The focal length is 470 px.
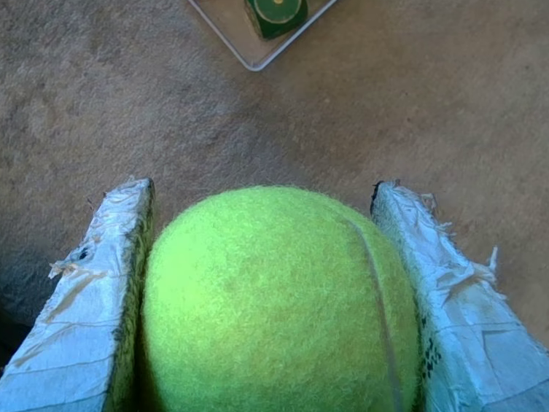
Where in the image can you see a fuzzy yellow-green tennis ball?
(267,316)

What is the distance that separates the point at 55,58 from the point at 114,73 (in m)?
0.066

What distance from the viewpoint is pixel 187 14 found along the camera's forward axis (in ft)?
1.637

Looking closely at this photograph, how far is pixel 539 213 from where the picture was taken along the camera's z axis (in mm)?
577

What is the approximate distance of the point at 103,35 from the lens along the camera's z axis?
0.493 m

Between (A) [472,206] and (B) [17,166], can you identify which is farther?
(A) [472,206]

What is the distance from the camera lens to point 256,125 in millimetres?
524

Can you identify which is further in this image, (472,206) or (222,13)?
(472,206)

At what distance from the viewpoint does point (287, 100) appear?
1.716ft

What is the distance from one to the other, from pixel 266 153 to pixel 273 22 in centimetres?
13.8

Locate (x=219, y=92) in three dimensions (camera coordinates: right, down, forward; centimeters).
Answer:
(-6.3, -12.5, 51.5)

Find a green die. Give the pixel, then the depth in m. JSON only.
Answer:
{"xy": [275, 2], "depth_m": 0.456}

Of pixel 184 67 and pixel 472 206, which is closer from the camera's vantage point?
pixel 184 67

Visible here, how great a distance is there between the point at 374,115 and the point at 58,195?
369 mm

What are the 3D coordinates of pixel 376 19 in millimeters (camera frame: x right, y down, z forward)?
(106, -199, 520)

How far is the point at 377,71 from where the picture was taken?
1.733 feet

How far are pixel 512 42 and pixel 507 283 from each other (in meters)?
0.275

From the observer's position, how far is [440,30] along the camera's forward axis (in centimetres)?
52.9

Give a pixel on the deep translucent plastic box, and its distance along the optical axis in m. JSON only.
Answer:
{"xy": [241, 48], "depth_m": 0.508}

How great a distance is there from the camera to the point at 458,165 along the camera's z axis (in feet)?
1.821
